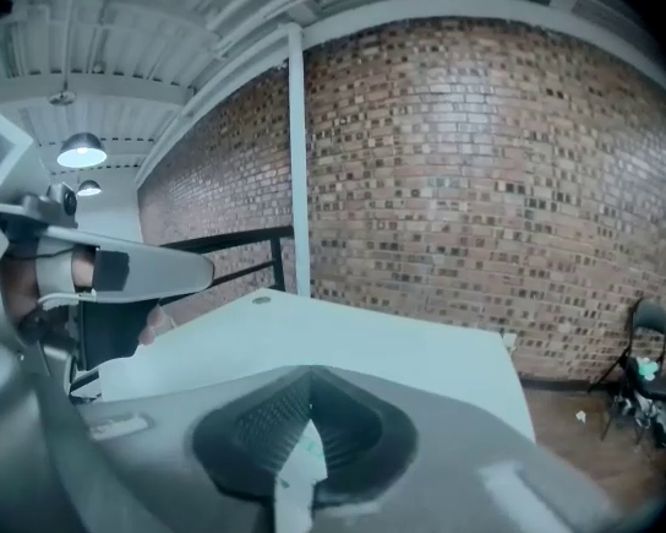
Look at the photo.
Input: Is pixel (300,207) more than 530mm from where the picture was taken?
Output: Yes.
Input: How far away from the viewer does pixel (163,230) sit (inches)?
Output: I'd say 85.1in.
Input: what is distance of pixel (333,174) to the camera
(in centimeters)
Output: 103.0cm, roughly.
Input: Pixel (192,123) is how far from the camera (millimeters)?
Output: 1432mm or so.
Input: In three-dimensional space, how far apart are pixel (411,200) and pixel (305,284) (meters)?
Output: My estimate is 0.850m.
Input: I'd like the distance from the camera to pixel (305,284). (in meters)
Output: 1.279m, roughly.
